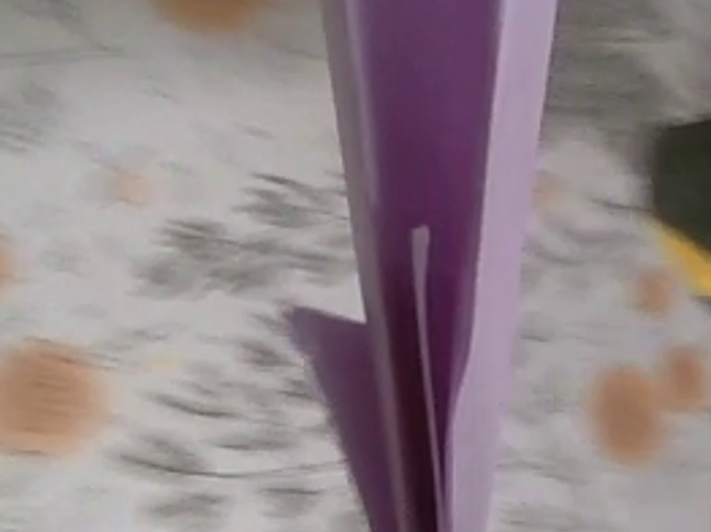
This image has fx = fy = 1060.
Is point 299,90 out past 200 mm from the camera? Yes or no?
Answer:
Yes
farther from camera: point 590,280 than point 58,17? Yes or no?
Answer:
Yes
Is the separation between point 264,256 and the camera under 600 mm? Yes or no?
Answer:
Yes
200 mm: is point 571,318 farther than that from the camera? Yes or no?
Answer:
Yes
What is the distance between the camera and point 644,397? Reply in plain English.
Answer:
405 mm.
